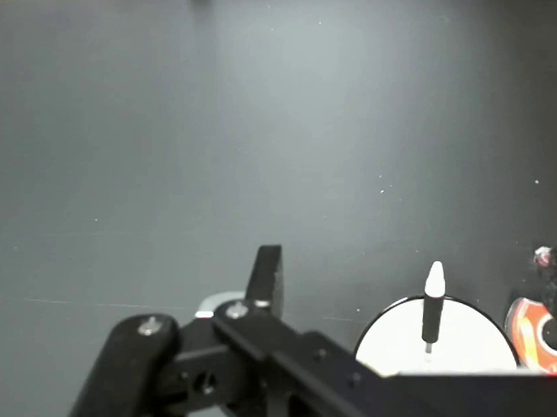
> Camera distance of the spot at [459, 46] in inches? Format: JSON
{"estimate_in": 16.0}
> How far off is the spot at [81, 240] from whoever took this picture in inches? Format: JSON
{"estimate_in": 16.5}
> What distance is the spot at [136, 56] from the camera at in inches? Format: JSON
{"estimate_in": 18.1}
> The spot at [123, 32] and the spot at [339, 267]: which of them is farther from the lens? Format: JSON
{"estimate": "spot at [123, 32]"}
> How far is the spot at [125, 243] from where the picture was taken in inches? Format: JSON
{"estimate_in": 16.2}
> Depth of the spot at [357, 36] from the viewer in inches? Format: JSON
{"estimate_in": 16.8}
